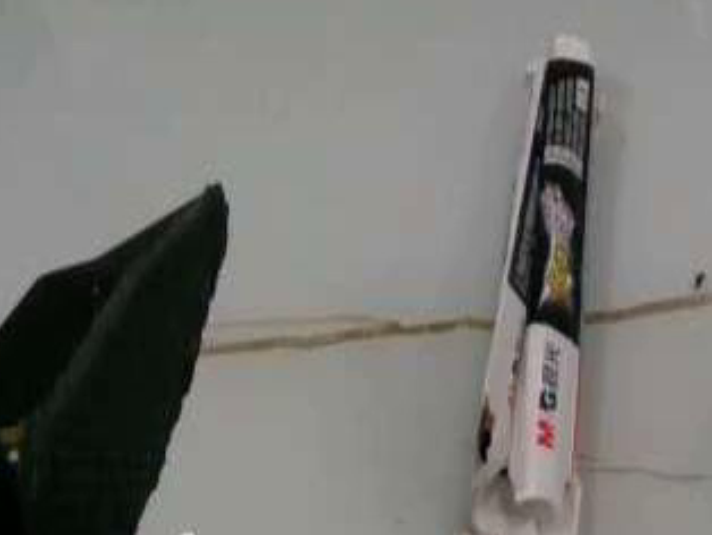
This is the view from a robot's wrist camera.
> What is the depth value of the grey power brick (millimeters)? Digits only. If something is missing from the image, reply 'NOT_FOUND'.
NOT_FOUND
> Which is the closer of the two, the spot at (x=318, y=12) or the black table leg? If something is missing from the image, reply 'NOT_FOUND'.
NOT_FOUND
